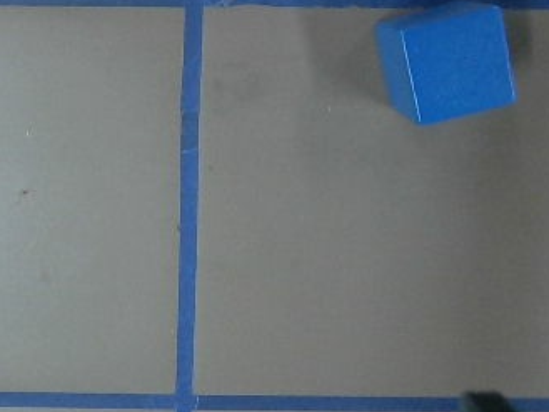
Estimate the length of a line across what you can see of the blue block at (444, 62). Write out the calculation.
True size ≈ 6.1 cm
Edge pixels: (386, 76), (508, 47)
Size in pixels = √((508 − 386)² + (76 − 47)²) = 125 px
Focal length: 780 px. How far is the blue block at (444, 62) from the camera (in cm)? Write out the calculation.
Depth = focal length × true size ÷ size in pixels = 780 × 6.1 ÷ 125 = 38.1 cm
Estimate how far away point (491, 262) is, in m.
0.45
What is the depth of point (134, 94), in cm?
43.1
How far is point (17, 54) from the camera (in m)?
0.43
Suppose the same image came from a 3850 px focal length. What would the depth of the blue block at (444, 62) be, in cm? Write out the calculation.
Depth = focal length × true size ÷ size in pixels = 3850 × 6.1 ÷ 125 = 187.9 cm
